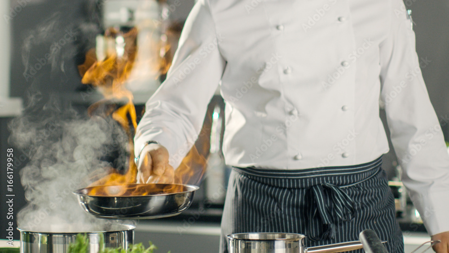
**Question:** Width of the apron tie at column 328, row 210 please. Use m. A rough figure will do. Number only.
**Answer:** 0.1

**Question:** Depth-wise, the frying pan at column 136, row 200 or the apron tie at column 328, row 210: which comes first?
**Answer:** frying pan

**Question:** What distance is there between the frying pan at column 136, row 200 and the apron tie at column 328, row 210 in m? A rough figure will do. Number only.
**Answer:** 0.5

